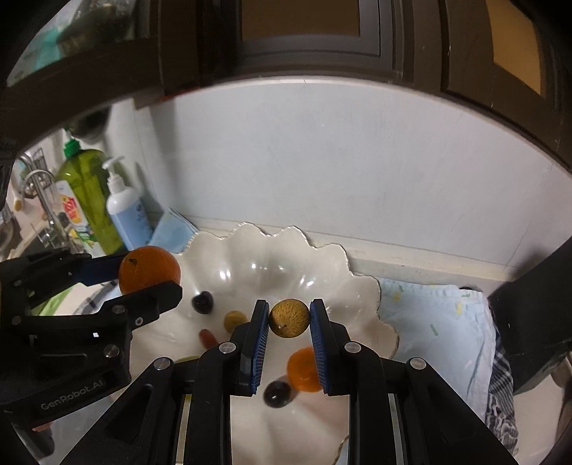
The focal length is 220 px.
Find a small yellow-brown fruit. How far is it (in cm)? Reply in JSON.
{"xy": [289, 317], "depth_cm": 10.9}
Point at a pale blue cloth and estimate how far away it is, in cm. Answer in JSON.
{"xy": [440, 322], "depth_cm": 21.8}
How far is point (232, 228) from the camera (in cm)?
31.5
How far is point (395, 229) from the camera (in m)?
0.25
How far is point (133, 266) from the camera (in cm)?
11.1
